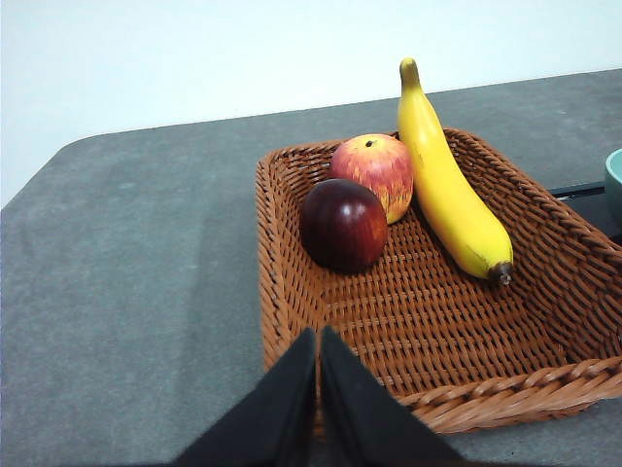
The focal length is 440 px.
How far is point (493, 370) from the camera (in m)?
0.24
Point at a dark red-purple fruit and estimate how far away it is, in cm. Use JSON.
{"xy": [343, 223], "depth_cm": 29.6}
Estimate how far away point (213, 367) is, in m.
0.27
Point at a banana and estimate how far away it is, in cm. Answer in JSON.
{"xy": [447, 186], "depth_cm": 33.7}
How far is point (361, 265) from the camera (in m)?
0.31
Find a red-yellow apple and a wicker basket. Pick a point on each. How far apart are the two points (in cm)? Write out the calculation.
Red-yellow apple: pixel (374, 170), depth ≈ 33.7 cm
Wicker basket: pixel (292, 292), depth ≈ 24.7 cm
Offset across the image ≈ 10.0 cm
Depth offset = 33.7 − 24.7 = 9.0 cm
Straight-line distance = √(offset across the image² + depth offset²) = √(10.0² + 9.0²) = 13.5 cm
